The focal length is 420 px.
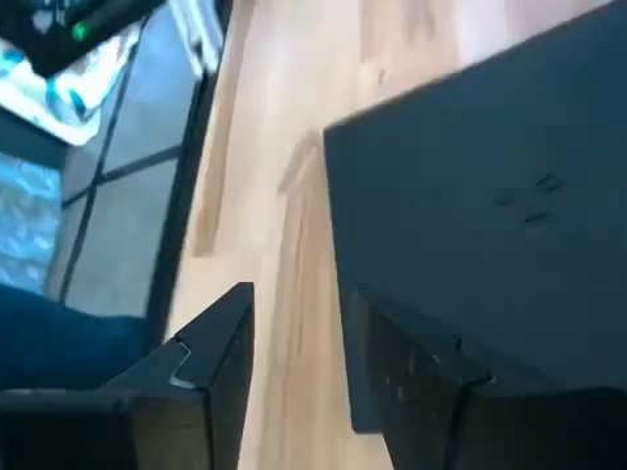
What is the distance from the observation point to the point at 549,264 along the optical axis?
0.130m

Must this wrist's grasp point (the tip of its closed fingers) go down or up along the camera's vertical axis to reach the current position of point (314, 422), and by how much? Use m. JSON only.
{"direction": "down", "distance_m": 0.049}

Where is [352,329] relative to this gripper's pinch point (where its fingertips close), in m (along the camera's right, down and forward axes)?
(0.014, 0.016, 0.051)

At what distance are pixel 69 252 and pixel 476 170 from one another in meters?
2.388

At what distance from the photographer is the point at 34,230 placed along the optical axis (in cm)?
228.4

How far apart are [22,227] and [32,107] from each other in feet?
2.356

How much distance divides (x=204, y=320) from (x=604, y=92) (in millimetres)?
142

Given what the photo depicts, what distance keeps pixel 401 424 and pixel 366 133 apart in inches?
5.15

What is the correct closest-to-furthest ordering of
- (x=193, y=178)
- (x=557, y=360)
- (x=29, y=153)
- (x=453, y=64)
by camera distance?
(x=557, y=360)
(x=453, y=64)
(x=193, y=178)
(x=29, y=153)

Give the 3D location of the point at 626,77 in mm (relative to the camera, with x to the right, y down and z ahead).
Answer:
(97, -49, 141)

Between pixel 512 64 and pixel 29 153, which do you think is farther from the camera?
pixel 29 153

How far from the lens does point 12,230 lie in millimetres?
2192

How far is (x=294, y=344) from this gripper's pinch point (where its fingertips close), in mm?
66

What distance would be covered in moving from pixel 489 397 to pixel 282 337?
0.124 meters

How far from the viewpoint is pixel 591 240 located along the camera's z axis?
127 millimetres

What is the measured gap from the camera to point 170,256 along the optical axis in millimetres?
231

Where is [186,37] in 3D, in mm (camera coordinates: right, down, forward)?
(-87, -135, 283)

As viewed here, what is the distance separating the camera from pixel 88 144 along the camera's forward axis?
2.479 m

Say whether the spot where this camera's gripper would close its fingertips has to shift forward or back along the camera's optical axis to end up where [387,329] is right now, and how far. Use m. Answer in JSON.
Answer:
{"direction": "back", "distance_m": 0.024}

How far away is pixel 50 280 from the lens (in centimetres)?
220.7

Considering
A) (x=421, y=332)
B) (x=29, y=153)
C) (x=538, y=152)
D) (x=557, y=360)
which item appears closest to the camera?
(x=421, y=332)

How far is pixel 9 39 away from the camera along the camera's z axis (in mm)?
410

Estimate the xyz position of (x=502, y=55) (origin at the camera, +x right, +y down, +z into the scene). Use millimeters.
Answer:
(71, -68, 167)

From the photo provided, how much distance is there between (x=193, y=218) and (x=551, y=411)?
0.209m

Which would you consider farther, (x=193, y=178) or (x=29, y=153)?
(x=29, y=153)

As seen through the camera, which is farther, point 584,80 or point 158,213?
point 158,213

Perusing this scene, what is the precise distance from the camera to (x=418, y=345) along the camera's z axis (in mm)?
73
